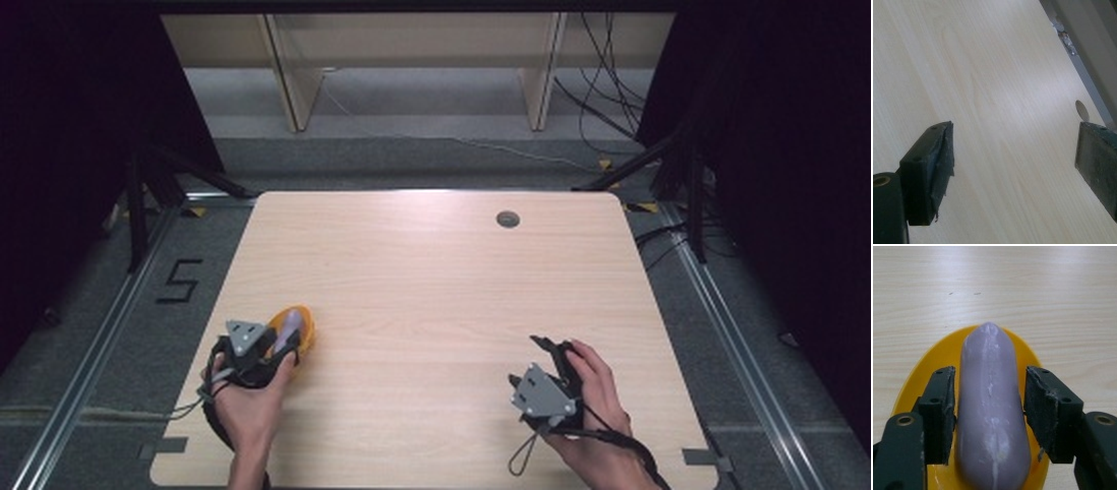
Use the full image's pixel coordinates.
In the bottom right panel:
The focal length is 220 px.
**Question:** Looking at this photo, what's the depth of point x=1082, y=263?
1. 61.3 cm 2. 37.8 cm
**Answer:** 2. 37.8 cm

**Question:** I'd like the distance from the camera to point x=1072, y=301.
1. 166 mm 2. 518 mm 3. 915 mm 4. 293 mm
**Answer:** 4. 293 mm

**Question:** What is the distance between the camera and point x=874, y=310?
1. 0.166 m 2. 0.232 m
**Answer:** 2. 0.232 m

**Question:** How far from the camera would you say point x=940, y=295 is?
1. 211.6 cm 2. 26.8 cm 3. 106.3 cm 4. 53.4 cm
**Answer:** 2. 26.8 cm

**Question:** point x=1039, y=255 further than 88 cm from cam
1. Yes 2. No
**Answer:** 2. No

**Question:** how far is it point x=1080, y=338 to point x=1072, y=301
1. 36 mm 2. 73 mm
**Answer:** 2. 73 mm

